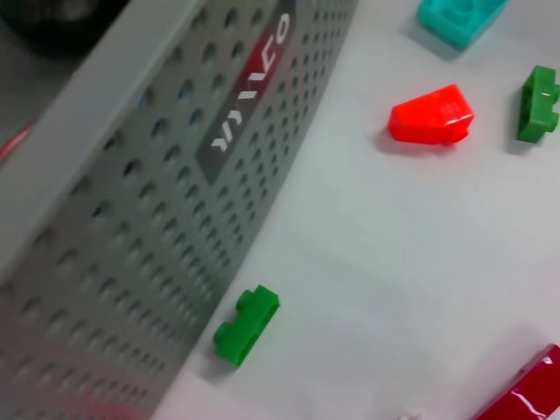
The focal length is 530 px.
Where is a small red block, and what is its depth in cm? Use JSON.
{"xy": [438, 117], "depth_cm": 24.0}
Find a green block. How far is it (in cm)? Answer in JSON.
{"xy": [236, 339], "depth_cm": 20.8}
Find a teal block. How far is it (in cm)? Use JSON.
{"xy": [458, 21], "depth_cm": 26.5}
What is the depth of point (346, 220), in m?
0.239
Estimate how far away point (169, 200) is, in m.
0.124
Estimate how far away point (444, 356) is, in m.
0.214
